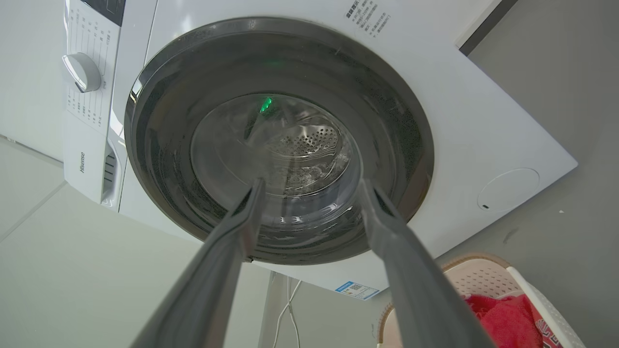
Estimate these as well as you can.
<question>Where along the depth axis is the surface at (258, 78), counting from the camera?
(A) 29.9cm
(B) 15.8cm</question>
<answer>A</answer>
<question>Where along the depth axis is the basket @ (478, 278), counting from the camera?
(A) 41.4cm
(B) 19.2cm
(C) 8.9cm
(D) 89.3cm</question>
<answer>A</answer>
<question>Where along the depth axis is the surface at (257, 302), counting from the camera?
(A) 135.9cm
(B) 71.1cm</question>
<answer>A</answer>
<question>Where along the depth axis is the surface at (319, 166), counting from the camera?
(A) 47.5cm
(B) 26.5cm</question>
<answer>A</answer>
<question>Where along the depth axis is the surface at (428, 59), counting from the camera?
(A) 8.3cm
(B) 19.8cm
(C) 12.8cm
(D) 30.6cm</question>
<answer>D</answer>
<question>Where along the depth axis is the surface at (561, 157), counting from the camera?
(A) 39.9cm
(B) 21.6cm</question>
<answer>A</answer>
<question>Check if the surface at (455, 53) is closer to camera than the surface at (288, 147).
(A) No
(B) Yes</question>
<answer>B</answer>
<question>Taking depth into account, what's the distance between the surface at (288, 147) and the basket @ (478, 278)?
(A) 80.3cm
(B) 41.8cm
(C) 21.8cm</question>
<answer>B</answer>
